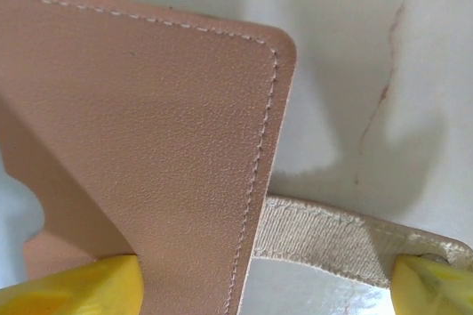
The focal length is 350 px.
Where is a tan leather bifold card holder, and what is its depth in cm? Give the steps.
Pixel: (141, 113)
Endpoints: (1, 150), (263, 200)
Apparent size = √((263 - 1)² + (200 - 150)²) = 267 px
True size ≈ 5.9 cm
Depth = focal length · true size / apparent size = 350 · 5.9 / 267 = 7.7 cm
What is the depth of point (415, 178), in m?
0.09
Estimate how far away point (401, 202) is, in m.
0.09
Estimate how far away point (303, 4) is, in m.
0.07
